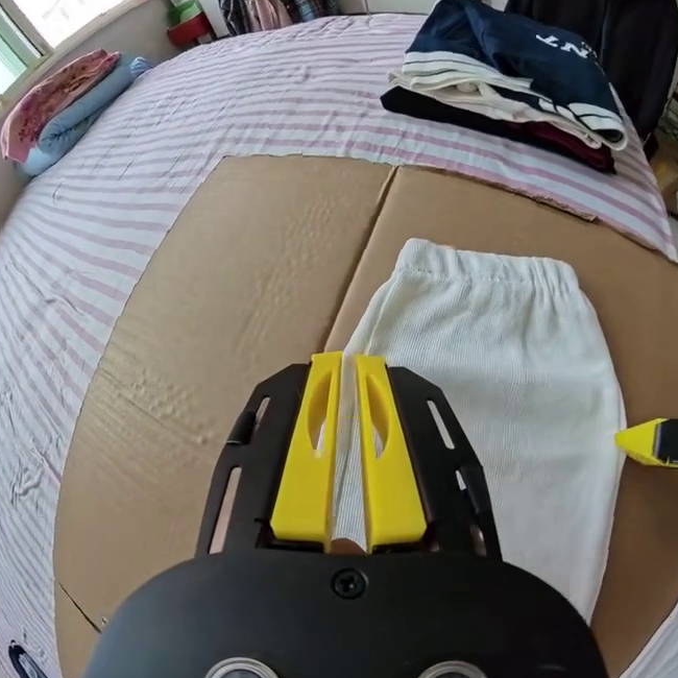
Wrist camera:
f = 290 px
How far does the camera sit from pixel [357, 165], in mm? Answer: 359
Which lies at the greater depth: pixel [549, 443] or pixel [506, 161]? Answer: pixel [506, 161]
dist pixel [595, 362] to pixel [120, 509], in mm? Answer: 547
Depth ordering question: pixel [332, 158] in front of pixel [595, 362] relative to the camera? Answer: No.
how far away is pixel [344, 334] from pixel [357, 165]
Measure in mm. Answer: 243
